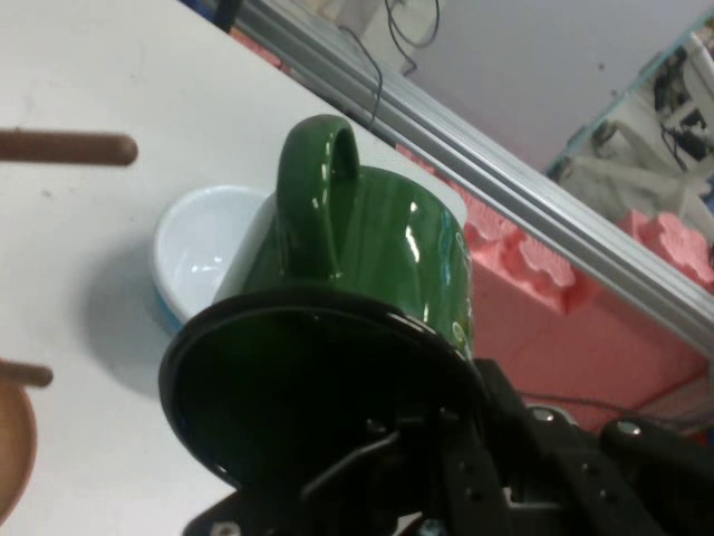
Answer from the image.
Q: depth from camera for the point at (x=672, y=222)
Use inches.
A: 47.4 inches
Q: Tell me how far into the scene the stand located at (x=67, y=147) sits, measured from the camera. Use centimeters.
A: 18.0 centimeters
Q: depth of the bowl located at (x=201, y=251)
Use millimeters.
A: 537 millimeters
